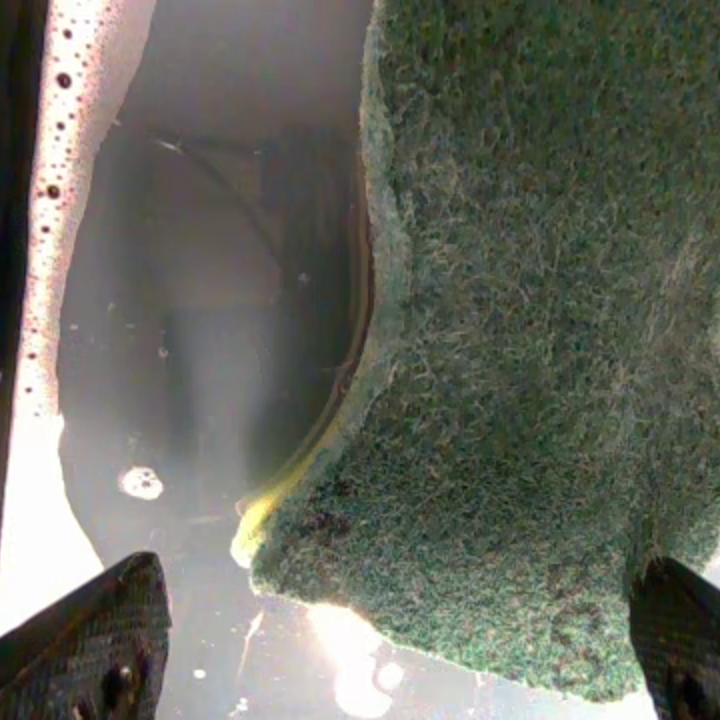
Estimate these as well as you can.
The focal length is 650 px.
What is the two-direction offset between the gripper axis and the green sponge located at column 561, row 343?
To center the green sponge located at column 561, row 343 on the tool axis, the gripper moves 2.1 cm right and 3.7 cm up.
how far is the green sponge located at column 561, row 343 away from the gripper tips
The Euclidean distance from the gripper fingertips to the green sponge located at column 561, row 343 is 4.3 cm.
